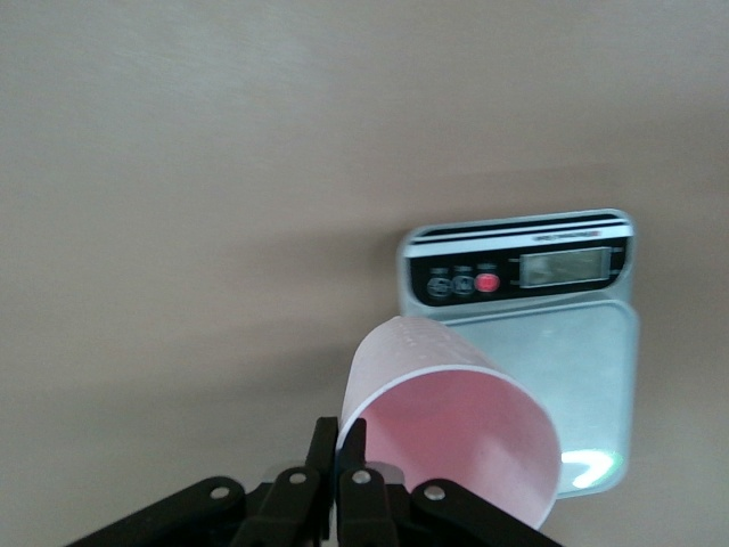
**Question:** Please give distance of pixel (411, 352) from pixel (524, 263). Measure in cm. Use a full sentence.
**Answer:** A string stretched from pixel (411, 352) to pixel (524, 263) would measure 13.0 cm.

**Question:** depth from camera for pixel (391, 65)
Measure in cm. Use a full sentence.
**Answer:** From where the picture was taken, pixel (391, 65) is about 24.7 cm away.

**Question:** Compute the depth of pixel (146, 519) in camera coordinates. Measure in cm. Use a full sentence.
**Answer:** In camera coordinates, pixel (146, 519) has a depth of 9.9 cm.

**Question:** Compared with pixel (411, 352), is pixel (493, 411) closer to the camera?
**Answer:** no

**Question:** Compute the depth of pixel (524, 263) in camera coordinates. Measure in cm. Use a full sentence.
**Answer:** The estimated depth of pixel (524, 263) from the camera is 25.9 cm.

